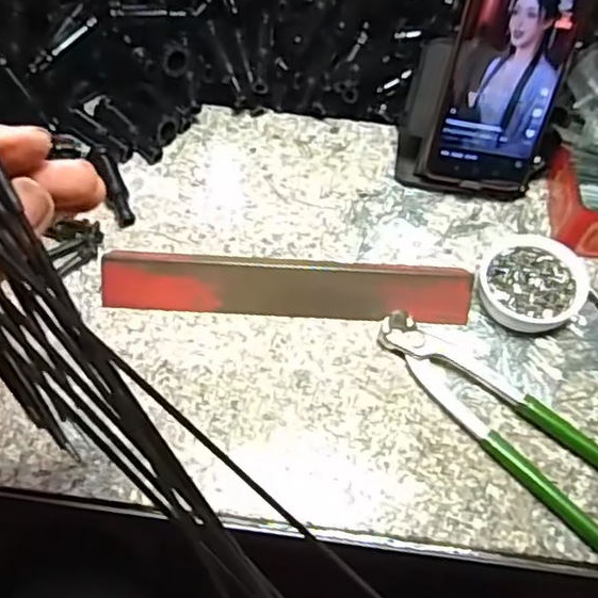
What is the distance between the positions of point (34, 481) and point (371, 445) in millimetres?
219

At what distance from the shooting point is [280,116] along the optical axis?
0.60 m

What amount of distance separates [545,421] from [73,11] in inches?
19.48

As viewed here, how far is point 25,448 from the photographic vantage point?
1.389 ft

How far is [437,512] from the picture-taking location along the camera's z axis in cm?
41.3

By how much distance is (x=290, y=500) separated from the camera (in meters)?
0.41

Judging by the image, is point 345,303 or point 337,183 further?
point 337,183

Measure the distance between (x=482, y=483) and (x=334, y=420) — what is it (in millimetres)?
103

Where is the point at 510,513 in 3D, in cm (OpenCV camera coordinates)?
(13.3, 13.5, 41.6)

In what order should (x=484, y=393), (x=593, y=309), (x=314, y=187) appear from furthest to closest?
1. (x=314, y=187)
2. (x=593, y=309)
3. (x=484, y=393)

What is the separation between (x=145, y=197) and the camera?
546 millimetres

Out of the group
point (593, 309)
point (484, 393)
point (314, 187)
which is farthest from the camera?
point (314, 187)

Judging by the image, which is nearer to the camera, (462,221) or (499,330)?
(499,330)

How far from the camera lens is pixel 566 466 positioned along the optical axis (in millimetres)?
436

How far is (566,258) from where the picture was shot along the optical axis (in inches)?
19.81

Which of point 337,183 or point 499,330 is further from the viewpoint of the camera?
point 337,183

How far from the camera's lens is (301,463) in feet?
1.40

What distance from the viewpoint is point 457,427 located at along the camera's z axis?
44.5cm

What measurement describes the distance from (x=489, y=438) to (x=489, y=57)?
263 millimetres

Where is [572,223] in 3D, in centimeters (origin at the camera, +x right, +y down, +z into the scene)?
(19.9, -5.3, 51.7)

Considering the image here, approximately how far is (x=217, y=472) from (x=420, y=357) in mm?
159

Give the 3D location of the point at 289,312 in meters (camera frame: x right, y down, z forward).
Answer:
(-0.007, 0.011, 0.490)

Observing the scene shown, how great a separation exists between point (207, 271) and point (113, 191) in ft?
0.35
